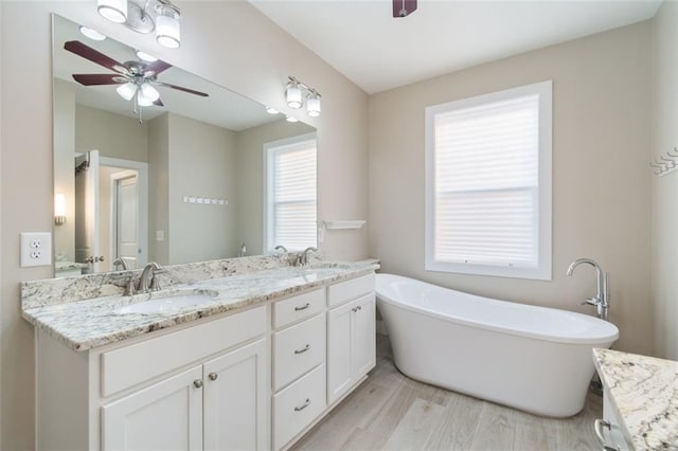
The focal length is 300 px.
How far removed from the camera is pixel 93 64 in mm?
1349

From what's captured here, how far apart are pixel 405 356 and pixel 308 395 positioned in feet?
3.42

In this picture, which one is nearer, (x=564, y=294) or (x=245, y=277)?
(x=245, y=277)

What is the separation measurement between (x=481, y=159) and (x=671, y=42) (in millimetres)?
1315

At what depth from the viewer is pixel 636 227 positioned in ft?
7.39

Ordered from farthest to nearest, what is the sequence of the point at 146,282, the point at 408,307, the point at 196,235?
the point at 408,307
the point at 196,235
the point at 146,282

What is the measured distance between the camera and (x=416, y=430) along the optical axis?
6.03 feet

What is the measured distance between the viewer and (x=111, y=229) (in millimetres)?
1449

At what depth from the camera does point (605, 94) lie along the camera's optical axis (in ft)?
7.70

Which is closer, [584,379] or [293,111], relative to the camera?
[584,379]

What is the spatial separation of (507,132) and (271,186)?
7.01 ft

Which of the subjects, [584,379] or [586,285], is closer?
[584,379]

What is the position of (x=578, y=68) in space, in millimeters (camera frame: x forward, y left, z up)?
(2434, -1919, 1258)

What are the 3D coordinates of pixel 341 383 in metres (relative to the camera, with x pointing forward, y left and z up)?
(1.98, -0.02, -1.03)

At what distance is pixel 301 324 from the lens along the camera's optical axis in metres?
1.65

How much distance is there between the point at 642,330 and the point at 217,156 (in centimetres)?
324

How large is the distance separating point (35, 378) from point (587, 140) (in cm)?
359

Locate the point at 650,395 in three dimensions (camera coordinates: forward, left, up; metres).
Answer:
(0.66, -0.68, -0.37)

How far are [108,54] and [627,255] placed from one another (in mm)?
3479

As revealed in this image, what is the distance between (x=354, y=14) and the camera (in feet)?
7.10

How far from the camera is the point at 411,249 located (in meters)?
3.21

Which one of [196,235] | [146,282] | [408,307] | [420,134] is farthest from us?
[420,134]

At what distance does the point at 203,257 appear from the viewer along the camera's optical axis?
5.91 feet
